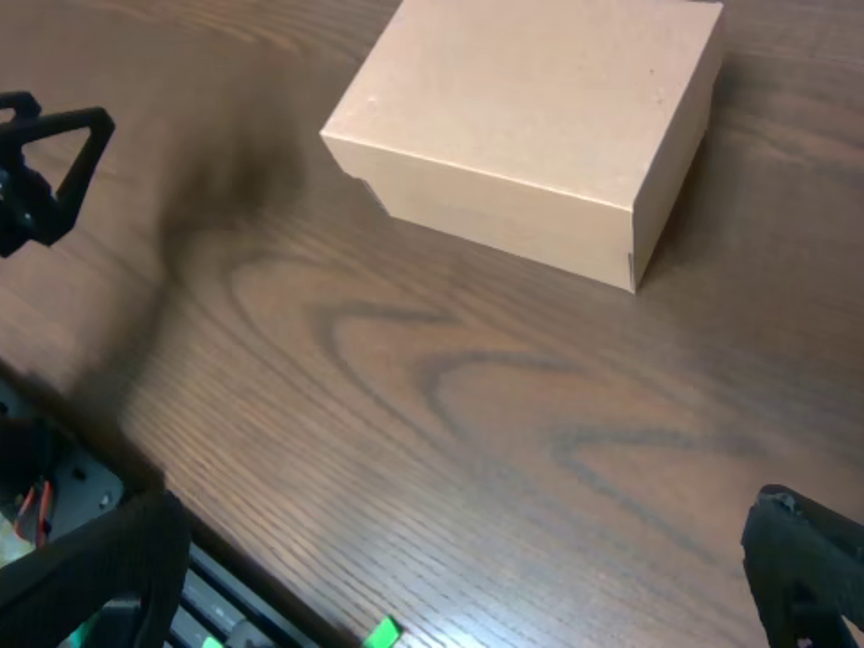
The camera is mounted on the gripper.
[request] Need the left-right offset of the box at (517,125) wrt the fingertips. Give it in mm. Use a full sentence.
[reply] The TCP must translate sideways to align with the box at (517,125), by 30 millimeters right.
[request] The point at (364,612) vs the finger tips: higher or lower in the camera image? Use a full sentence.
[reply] In the camera image, the point at (364,612) appears lower than the finger tips.
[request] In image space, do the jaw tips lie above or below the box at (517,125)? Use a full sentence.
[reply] The jaw tips appear below the box at (517,125) in the picture.
